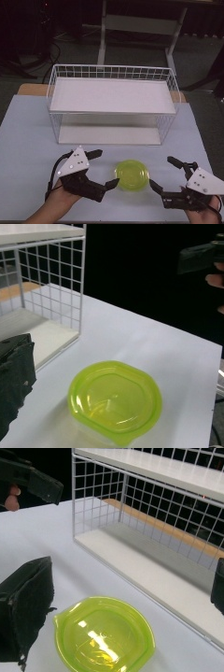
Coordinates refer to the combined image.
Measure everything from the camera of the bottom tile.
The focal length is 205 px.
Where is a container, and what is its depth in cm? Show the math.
Location: (103, 633)
Edges: (54, 633), (152, 633)
Size in pixels = 152 − 54 = 98 px
Real size ≈ 10.4 cm
Distance = focal length × real size ÷ size in pixels = 205 × 10.4 ÷ 98 = 21.8 cm
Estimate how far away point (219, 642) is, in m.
0.285
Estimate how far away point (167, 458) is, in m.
0.399
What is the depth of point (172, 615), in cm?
32.9
